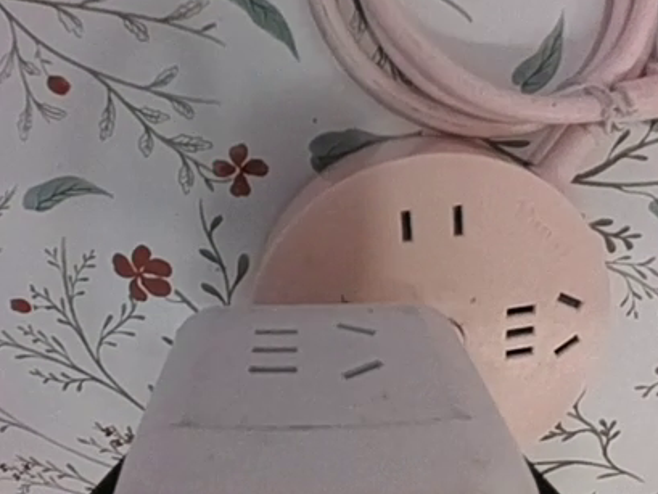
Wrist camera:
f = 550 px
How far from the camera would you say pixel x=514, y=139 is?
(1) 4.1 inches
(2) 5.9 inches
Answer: 2
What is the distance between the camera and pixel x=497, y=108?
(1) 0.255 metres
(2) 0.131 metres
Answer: 2
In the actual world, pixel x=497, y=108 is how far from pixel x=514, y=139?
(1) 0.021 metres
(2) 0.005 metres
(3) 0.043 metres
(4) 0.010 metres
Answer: 1
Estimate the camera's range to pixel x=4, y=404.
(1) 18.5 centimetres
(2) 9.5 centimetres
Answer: 1
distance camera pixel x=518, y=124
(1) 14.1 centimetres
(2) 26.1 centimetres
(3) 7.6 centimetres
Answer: 1
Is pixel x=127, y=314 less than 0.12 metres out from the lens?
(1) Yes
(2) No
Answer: 2
